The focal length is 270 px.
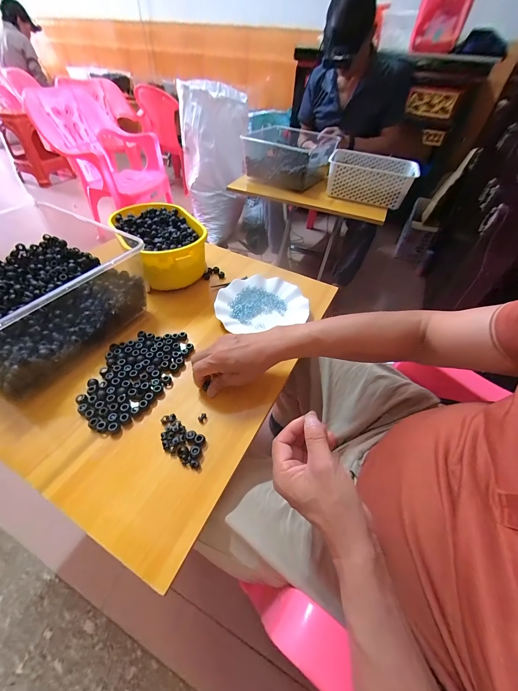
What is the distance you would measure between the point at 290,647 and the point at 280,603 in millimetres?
43

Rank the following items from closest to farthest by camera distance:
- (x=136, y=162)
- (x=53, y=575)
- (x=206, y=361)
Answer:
(x=206, y=361) → (x=53, y=575) → (x=136, y=162)

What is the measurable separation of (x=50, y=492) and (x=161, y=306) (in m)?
0.347

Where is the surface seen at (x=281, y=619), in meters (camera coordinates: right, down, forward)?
(0.023, 0.283, 0.276)

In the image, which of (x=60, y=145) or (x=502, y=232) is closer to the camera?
(x=502, y=232)

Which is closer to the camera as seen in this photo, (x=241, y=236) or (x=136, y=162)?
(x=241, y=236)

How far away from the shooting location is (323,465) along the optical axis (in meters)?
0.261

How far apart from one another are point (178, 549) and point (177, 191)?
2825 mm

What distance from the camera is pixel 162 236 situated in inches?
22.32

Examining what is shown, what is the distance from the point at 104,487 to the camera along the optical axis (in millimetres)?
329

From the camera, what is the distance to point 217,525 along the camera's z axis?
33.4 cm

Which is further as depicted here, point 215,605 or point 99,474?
point 215,605

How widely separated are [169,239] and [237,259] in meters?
0.197

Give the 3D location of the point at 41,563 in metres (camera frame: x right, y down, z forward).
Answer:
(-0.538, 0.539, 0.660)

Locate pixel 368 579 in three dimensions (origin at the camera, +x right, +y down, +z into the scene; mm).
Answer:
(91, 194, 221)

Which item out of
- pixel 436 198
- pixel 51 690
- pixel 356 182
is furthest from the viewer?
pixel 436 198

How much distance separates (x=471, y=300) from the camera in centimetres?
86.1

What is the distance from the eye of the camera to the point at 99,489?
32.7cm

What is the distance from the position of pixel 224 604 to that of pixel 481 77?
249.1cm

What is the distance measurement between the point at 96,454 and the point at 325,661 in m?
0.329

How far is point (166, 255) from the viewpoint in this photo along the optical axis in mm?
496

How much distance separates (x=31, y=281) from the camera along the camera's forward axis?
0.485 m

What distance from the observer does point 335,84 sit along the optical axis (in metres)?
1.218
